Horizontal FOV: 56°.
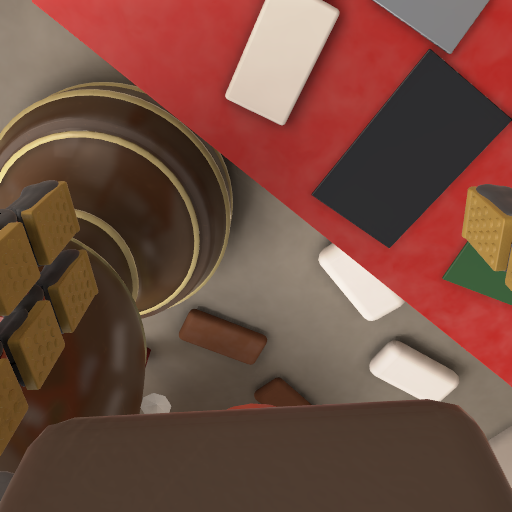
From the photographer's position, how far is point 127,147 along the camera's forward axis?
35.86 inches

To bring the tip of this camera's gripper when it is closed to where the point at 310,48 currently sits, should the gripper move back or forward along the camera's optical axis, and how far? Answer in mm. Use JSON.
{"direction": "forward", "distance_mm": 374}

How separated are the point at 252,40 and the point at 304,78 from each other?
0.07m

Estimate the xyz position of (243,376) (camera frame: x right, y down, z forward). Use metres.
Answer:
(-0.038, 0.367, 1.466)

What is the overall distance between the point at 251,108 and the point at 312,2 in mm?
131

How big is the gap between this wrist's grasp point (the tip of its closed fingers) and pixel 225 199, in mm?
898

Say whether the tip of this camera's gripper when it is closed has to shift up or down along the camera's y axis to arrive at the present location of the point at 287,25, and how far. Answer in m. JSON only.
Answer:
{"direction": "up", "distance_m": 0.243}

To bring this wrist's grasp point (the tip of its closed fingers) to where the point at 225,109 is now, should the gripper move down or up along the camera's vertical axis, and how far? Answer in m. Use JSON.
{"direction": "up", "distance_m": 0.169}

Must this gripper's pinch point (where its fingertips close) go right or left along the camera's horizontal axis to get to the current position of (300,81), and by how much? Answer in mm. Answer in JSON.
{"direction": "right", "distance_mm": 47}

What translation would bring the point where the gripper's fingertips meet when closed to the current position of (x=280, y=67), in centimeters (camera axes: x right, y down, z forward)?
(2.3, -20.5, 38.5)

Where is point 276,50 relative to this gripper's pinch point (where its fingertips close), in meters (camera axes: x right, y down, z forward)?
(0.018, -0.221, 0.376)

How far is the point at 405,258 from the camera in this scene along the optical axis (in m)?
0.69

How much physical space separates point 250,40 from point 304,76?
7.3 cm

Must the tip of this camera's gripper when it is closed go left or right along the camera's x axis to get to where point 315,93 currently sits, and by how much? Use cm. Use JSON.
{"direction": "right", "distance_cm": 6.7}

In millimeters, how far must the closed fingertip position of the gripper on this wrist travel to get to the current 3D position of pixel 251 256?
1094

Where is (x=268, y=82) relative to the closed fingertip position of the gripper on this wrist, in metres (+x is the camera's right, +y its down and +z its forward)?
(0.010, -0.191, 0.393)

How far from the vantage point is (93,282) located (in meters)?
0.18

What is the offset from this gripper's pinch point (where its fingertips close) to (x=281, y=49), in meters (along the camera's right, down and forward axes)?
(0.024, -0.222, 0.375)

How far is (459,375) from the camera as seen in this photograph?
144.9cm

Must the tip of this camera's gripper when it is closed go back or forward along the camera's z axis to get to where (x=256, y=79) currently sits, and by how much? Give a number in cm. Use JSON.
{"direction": "forward", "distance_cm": 39.2}
